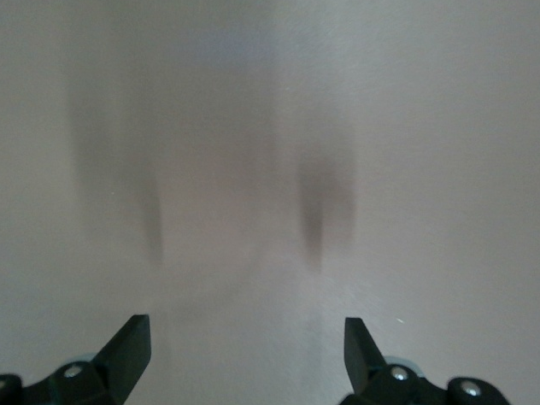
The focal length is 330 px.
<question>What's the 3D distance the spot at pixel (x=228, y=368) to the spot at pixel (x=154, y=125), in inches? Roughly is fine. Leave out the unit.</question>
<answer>6</answer>
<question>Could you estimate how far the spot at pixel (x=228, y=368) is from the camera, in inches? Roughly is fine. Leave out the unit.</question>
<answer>8</answer>
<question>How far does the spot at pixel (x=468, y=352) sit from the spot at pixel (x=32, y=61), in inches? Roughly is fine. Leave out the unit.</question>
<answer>12</answer>
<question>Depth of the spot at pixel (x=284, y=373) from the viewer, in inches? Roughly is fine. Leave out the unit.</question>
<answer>8</answer>
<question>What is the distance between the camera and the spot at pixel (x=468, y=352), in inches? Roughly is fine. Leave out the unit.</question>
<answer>8</answer>
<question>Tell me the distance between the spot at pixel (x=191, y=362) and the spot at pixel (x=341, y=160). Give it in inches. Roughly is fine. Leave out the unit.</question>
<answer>6</answer>
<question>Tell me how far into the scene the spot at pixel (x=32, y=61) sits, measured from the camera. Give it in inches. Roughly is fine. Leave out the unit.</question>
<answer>7</answer>
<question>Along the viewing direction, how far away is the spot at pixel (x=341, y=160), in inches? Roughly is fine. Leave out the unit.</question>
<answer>7</answer>
